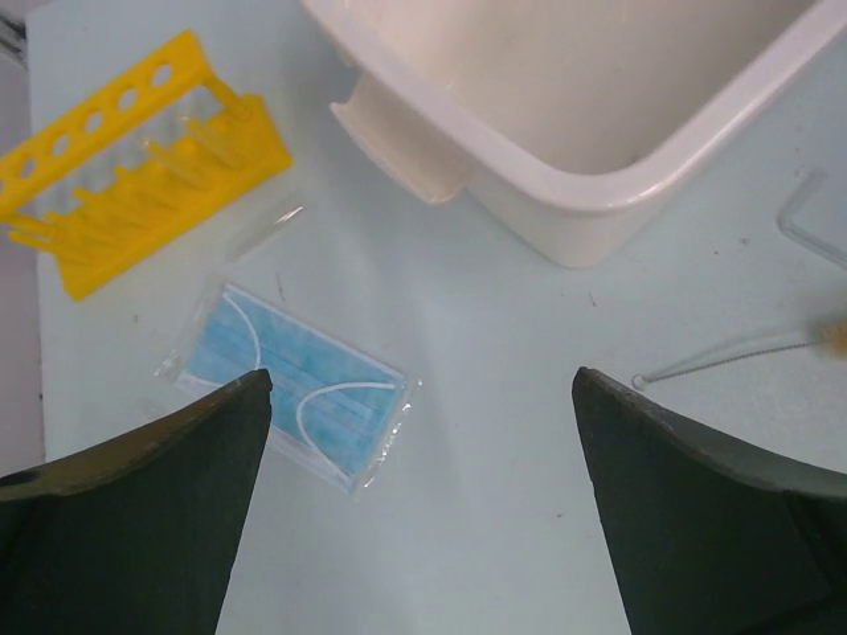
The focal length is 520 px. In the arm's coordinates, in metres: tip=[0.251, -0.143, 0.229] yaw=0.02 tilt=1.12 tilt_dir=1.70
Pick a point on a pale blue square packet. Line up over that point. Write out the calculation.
Pale blue square packet: at (336, 397)
Where the gripper would land: (501, 415)
Gap right in the picture ≈ -0.122 m
Gap up in the picture ≈ 0.015 m
Picture right, in the arm's axes = (cos(yaw), sin(yaw)) = (cos(0.02), sin(0.02)) = (1.000, 0.020)
Picture up, in the arm's axes = (-sin(yaw), cos(yaw)) = (-0.020, 1.000)
Move = gap right * picture right + gap up * picture up = -0.122 * (1.000, 0.020) + 0.015 * (-0.020, 1.000) = (-0.122, 0.013) m
Goal = tip + move = (0.251, -0.143) + (-0.122, 0.013) = (0.129, -0.130) m
Distance to move = sqrt((-0.122)^2 + 0.013^2) = 0.123 m
Already lined up (within 0.02 m)? 0.123 >= 0.02, so no
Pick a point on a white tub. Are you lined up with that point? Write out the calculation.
White tub: at (572, 111)
Where the gripper would land: (501, 415)
Gap right in the picture ≈ 0.063 m
Gap up in the picture ≈ 0.219 m
Picture right, in the arm's axes = (cos(yaw), sin(yaw)) = (cos(0.02), sin(0.02)) = (1.000, 0.020)
Picture up, in the arm's axes = (-sin(yaw), cos(yaw)) = (-0.020, 1.000)
Move = gap right * picture right + gap up * picture up = 0.063 * (1.000, 0.020) + 0.219 * (-0.020, 1.000) = (0.059, 0.220) m
Goal = tip + move = (0.251, -0.143) + (0.059, 0.220) = (0.310, 0.077) m
Distance to move = sqrt(0.059^2 + 0.220^2) = 0.228 m
Lined up (within 0.02 m)? 0.228 >= 0.02, so no
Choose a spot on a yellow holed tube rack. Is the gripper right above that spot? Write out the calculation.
Yellow holed tube rack: at (228, 152)
Where the gripper would land: (501, 415)
Gap right in the picture ≈ -0.203 m
Gap up in the picture ≈ 0.207 m
Picture right, in the arm's axes = (cos(yaw), sin(yaw)) = (cos(0.02), sin(0.02)) = (1.000, 0.020)
Picture up, in the arm's axes = (-sin(yaw), cos(yaw)) = (-0.020, 1.000)
Move = gap right * picture right + gap up * picture up = -0.203 * (1.000, 0.020) + 0.207 * (-0.020, 1.000) = (-0.207, 0.203) m
Goal = tip + move = (0.251, -0.143) + (-0.207, 0.203) = (0.044, 0.060) m
Distance to move = sqrt((-0.207)^2 + 0.203^2) = 0.290 m
Lined up (within 0.02 m)? 0.290 >= 0.02, so no
